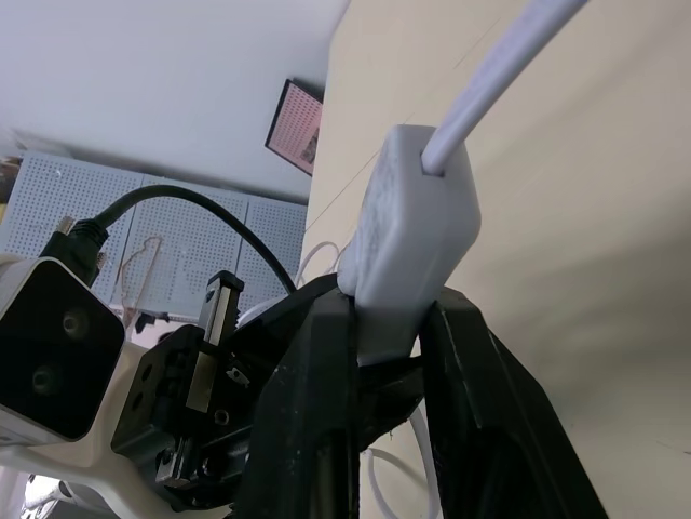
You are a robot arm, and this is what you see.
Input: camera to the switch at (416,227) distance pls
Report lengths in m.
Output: 0.064 meters
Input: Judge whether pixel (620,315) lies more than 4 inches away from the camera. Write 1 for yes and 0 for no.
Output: 1
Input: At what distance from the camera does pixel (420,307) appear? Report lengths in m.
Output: 0.078 meters
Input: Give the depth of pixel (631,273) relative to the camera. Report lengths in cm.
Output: 14.6 centimeters
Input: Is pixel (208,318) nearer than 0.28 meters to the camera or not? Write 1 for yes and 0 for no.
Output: 1
